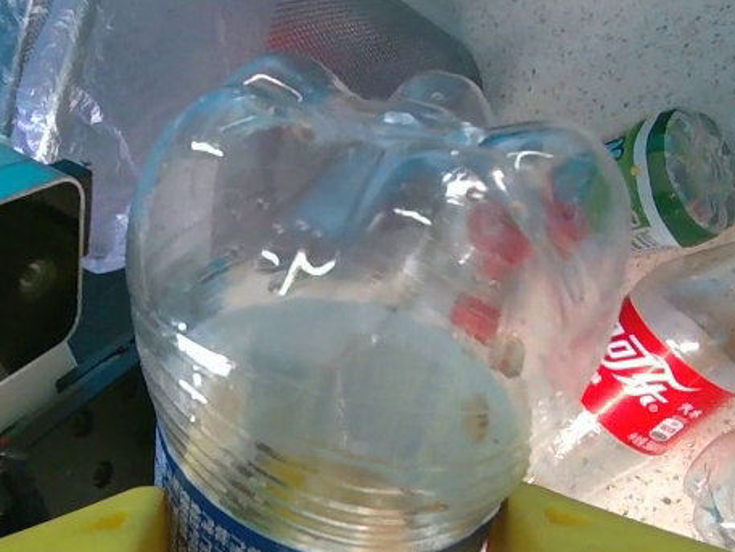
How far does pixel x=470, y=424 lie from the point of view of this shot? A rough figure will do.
Approx. 8cm.
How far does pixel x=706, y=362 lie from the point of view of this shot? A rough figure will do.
Approx. 26cm.
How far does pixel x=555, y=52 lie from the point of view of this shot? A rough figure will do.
Approx. 42cm.
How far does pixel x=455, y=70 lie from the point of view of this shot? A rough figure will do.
Approx. 44cm.
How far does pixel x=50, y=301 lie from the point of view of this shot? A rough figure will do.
Approx. 13cm.
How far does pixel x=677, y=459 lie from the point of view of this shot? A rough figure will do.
Approx. 31cm.
